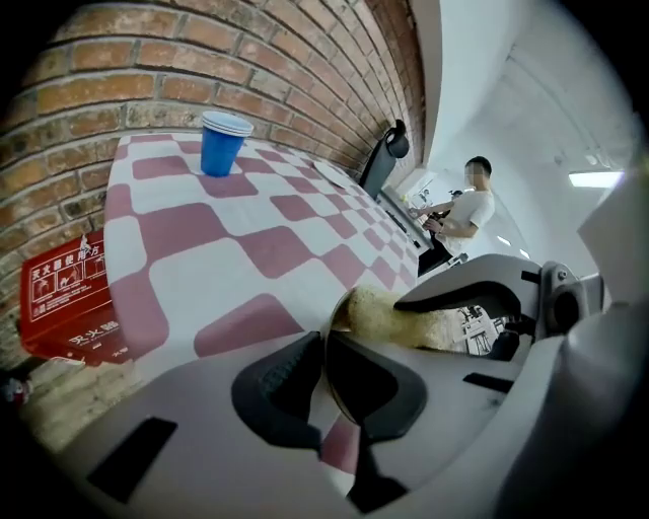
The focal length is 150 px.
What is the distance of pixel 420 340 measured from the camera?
0.113m

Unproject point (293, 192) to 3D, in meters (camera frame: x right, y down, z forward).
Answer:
(-0.064, -0.135, 0.299)

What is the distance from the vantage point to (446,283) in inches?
3.82

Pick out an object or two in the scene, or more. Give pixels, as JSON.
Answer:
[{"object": "brick wall", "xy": [204, 61]}]

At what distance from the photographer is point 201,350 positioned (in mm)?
86

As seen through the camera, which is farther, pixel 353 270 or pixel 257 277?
pixel 353 270

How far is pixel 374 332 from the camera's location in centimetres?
11.4

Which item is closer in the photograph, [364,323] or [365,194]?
[364,323]

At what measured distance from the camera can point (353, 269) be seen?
258 millimetres

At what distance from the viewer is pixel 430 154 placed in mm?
1550

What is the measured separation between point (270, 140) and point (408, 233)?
1.236 m

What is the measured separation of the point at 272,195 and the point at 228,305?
0.202 metres

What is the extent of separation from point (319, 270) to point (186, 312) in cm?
15.7

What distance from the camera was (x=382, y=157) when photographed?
2.504ft

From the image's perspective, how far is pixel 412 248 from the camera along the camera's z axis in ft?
1.972

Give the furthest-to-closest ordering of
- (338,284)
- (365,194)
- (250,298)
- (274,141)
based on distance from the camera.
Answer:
(365,194) > (274,141) > (338,284) > (250,298)

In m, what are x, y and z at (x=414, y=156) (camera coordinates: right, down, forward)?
(1.207, -1.367, 1.691)

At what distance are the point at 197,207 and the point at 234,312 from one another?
137mm
